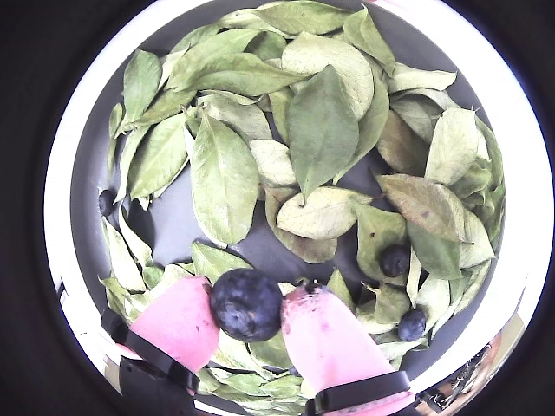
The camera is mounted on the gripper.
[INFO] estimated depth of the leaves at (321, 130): 13.3 centimeters
